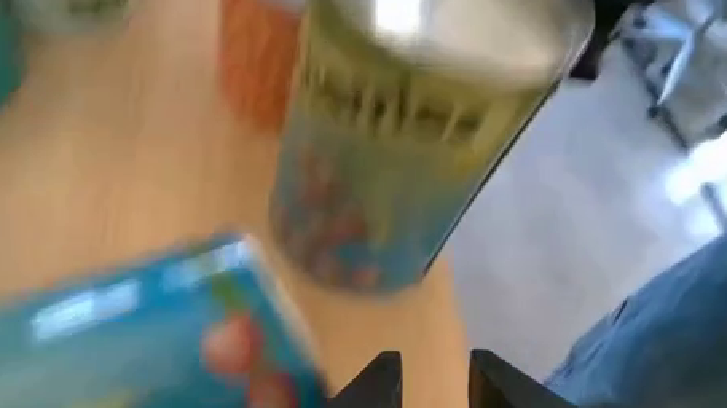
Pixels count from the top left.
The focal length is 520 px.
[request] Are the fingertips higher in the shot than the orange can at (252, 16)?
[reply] No.
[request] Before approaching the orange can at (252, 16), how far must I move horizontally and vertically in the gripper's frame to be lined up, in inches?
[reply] 2.2 inches to the left and 3.2 inches up.
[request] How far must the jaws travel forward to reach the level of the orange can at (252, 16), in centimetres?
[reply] 10.6 centimetres.
